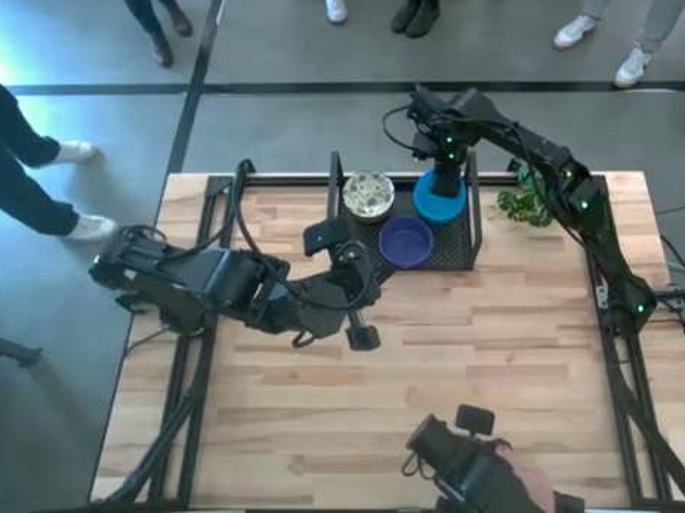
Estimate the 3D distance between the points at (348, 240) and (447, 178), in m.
0.428
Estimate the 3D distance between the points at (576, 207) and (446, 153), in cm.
29.1
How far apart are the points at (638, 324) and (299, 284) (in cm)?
74.3
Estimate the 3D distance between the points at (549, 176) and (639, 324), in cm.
38.3
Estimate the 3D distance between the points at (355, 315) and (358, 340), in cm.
3.5
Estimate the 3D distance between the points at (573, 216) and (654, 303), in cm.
31.6
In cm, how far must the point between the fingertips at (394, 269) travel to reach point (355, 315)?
9.6
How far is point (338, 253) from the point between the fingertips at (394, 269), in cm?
9.7
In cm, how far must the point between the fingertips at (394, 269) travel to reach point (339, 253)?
9.8
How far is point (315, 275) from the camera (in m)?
0.609
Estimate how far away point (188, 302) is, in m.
0.897
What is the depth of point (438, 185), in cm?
98.5
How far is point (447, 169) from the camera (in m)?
1.001
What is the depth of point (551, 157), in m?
0.783
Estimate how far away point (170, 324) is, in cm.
90.1
